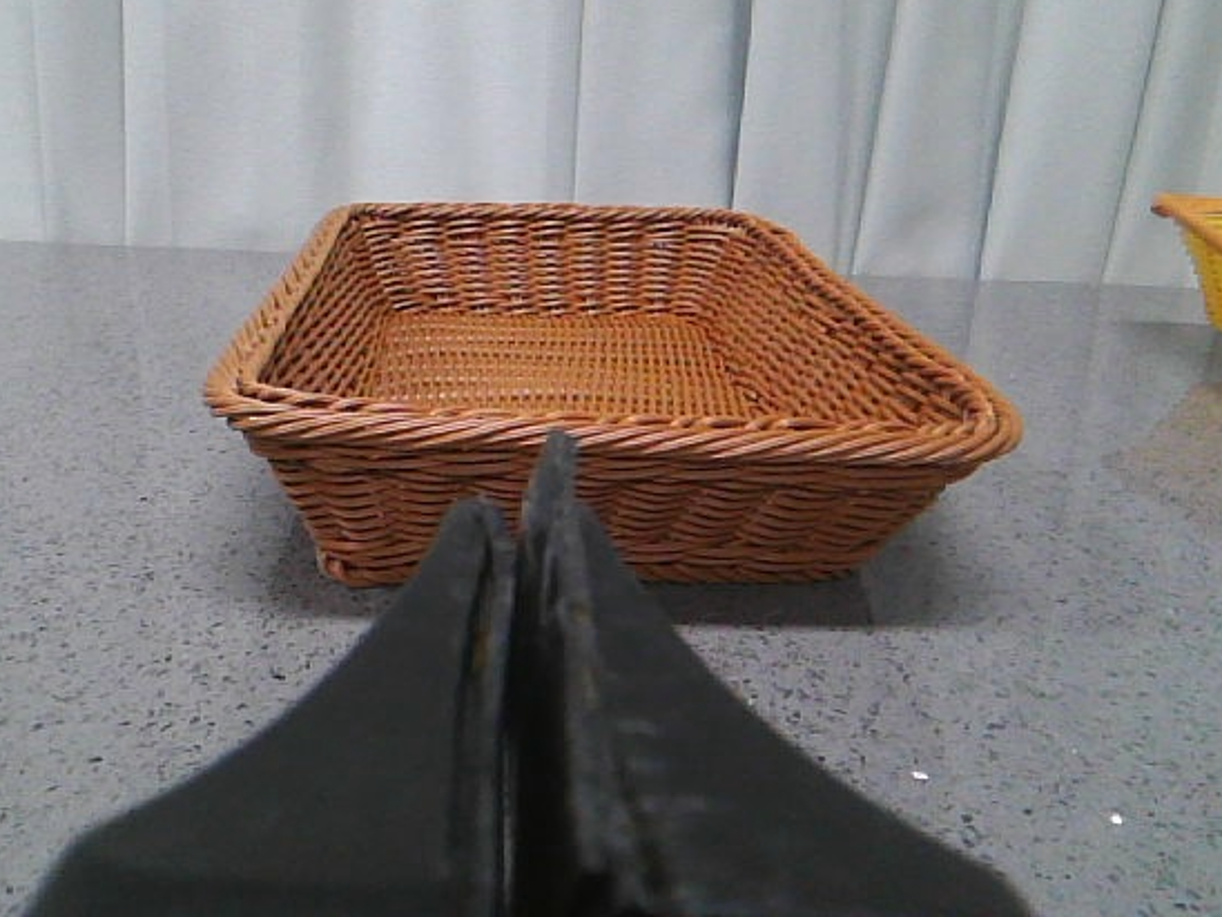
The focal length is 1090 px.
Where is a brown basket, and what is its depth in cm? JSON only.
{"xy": [618, 431], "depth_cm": 30.0}
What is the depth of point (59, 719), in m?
0.277
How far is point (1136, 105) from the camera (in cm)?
78.1
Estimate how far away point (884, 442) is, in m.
0.306
